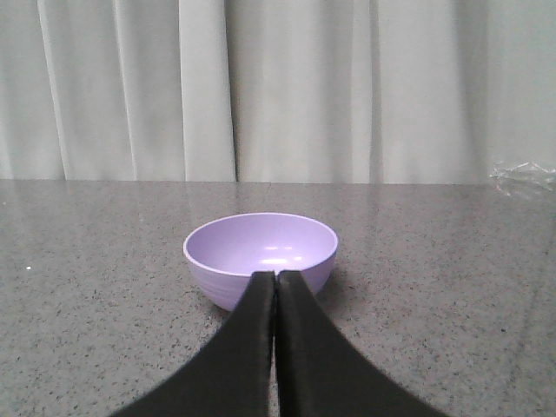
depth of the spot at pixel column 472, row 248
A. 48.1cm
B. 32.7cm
A
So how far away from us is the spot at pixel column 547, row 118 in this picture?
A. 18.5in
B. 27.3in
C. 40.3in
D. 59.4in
B
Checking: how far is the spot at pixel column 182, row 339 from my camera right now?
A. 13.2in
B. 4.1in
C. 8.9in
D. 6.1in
A
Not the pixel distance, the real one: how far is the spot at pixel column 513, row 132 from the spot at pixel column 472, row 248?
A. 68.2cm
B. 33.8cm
B
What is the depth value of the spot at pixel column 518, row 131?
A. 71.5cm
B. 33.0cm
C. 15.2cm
A
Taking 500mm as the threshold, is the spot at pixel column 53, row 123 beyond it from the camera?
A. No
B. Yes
B
